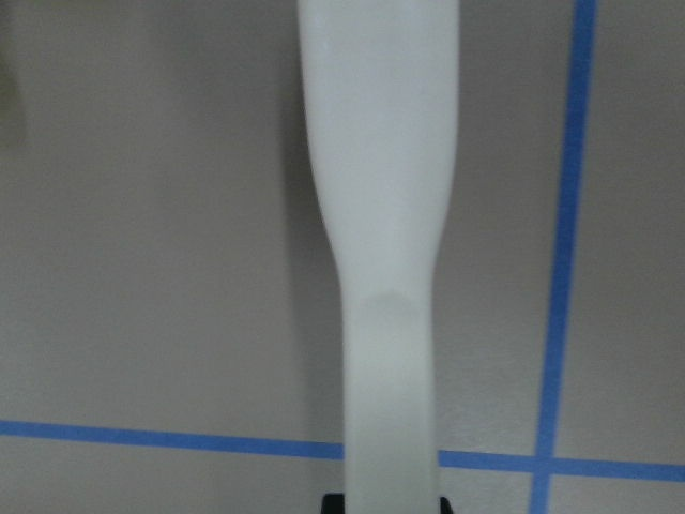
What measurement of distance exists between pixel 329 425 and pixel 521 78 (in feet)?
0.670

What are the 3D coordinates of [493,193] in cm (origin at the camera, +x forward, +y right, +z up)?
(24.3, 7.5, 3.1)

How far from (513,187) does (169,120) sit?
174 mm

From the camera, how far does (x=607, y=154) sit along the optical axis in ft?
0.764

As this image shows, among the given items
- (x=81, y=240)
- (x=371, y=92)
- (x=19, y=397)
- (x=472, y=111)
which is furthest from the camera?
(x=19, y=397)

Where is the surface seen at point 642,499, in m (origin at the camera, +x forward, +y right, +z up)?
(0.273, 0.167, -0.136)

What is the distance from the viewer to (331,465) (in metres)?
0.283

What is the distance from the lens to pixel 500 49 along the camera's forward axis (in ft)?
0.743

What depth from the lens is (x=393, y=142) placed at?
0.104 meters

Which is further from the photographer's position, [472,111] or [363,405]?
[472,111]

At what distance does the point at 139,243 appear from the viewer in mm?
261

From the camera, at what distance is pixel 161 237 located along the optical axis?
259 millimetres

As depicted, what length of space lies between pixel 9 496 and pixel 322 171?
0.334 meters

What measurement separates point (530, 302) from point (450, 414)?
7.6 cm

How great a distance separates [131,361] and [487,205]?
210 millimetres

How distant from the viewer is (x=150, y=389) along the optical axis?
27.8 cm

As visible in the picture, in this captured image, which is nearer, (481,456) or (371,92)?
(371,92)

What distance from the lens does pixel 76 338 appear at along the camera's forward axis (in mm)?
277

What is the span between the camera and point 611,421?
0.872 feet

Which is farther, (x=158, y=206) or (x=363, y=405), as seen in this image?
(x=158, y=206)

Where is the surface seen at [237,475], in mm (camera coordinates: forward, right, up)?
(286, -61, -128)

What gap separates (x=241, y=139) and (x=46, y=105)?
10.3 cm

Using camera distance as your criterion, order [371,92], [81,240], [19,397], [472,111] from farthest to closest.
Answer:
[19,397]
[81,240]
[472,111]
[371,92]
